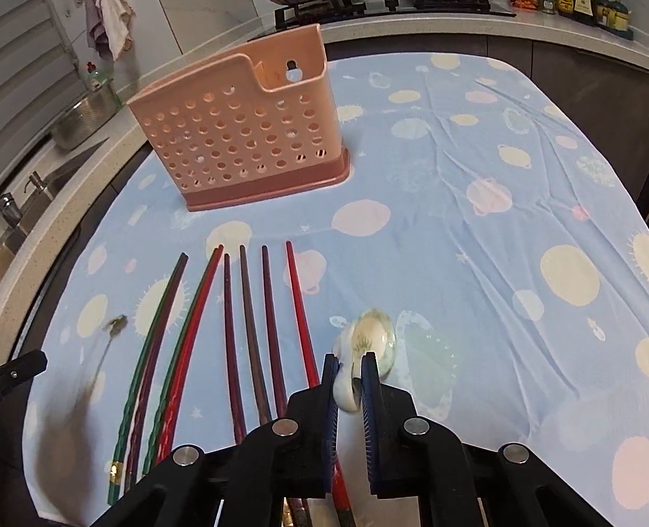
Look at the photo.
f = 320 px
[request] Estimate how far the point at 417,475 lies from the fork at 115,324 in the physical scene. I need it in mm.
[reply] Around 306 mm.
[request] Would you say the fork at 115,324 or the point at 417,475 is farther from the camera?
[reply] The fork at 115,324.
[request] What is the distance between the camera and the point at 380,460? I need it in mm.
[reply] Around 58 mm.
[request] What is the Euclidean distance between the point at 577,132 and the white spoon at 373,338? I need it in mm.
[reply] Around 378 mm.
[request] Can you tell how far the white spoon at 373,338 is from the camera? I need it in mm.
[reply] Around 137 mm.
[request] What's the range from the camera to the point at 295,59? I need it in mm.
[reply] Around 256 mm.
